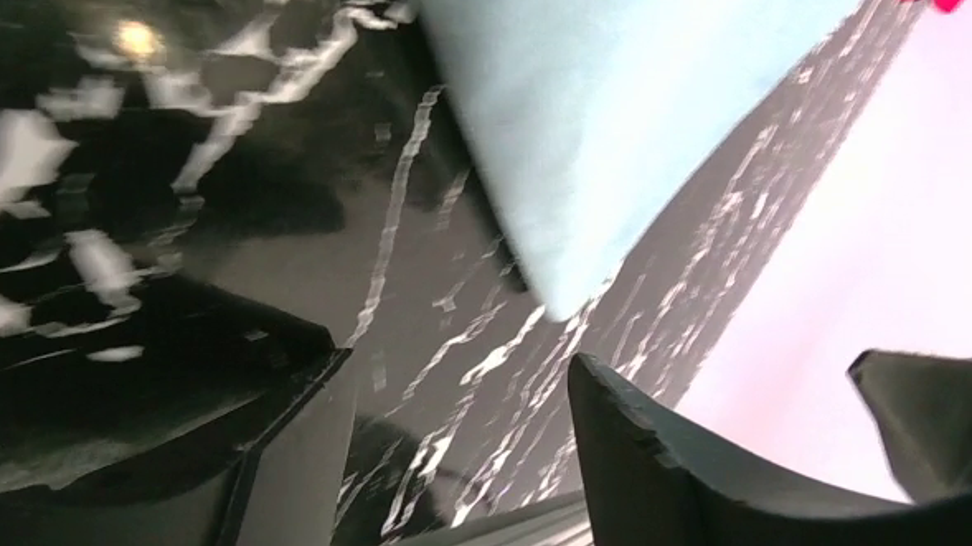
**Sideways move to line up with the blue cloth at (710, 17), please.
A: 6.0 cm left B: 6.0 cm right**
B

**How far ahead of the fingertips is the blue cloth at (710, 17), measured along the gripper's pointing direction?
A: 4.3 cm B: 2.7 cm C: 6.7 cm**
C

